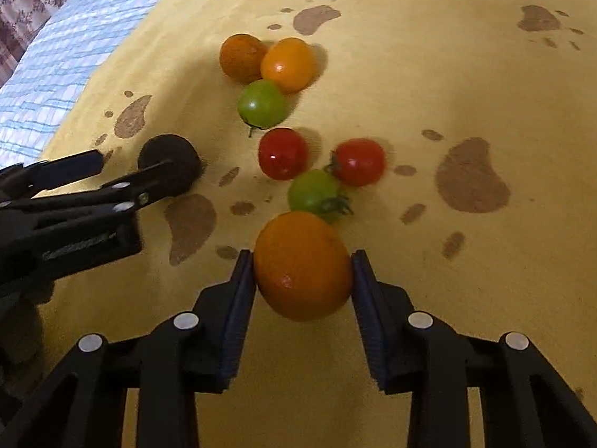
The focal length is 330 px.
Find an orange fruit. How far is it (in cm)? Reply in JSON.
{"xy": [302, 262], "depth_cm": 10.5}
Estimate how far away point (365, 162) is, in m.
0.155
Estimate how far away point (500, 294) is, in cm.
11.5
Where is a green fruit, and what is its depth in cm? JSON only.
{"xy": [264, 107], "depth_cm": 18.6}
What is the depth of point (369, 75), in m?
0.201
